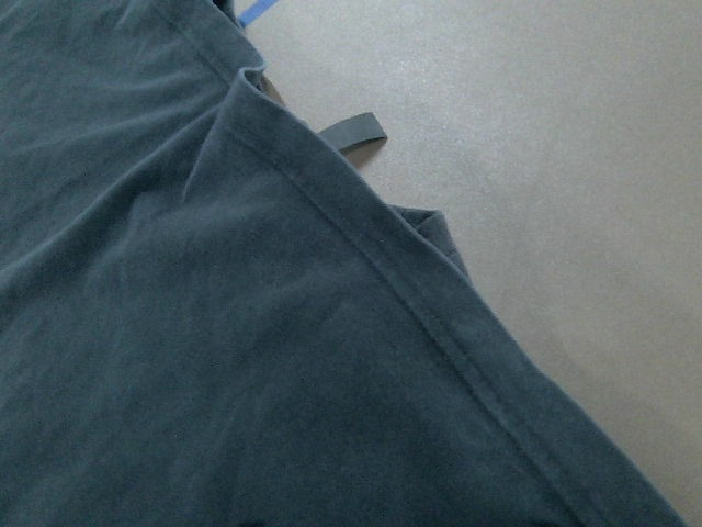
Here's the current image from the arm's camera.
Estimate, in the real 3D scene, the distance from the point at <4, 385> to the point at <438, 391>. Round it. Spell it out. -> Twenty centimetres
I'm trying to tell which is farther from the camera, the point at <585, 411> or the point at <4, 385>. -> The point at <4, 385>
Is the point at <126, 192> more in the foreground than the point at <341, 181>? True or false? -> False
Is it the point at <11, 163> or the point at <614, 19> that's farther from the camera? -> The point at <11, 163>
